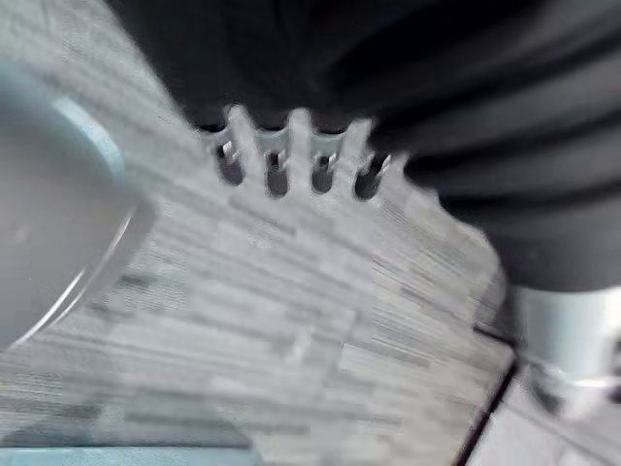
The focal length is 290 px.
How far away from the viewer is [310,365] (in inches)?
32.62

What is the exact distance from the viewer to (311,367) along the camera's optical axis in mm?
834

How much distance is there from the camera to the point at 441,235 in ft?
3.313

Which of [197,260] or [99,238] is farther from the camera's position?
[197,260]

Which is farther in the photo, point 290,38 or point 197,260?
point 197,260

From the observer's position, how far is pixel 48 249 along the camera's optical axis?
0.199 m

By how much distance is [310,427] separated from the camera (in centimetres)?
86.9

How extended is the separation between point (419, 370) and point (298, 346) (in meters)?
0.555

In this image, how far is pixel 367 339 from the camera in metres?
0.922

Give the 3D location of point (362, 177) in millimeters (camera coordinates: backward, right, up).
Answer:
(-193, 30, 44)

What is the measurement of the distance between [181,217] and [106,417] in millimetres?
428

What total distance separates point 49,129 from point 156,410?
2.120 feet

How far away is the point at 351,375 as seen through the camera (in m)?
0.915

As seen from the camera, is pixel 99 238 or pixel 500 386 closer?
pixel 99 238

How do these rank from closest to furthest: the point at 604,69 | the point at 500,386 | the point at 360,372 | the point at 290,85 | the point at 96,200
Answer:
the point at 604,69 < the point at 290,85 < the point at 96,200 < the point at 360,372 < the point at 500,386

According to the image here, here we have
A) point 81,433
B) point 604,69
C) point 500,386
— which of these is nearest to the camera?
point 604,69

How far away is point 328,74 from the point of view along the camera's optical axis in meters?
0.092

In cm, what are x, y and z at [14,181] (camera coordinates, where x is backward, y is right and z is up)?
(-17.2, -18.0, 3.7)

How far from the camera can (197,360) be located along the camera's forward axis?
2.170 ft

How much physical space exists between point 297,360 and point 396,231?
1.560ft

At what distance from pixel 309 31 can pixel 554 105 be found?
0.068m

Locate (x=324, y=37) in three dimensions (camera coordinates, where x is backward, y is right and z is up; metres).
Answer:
(-0.080, 0.002, 0.056)

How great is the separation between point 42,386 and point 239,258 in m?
0.415
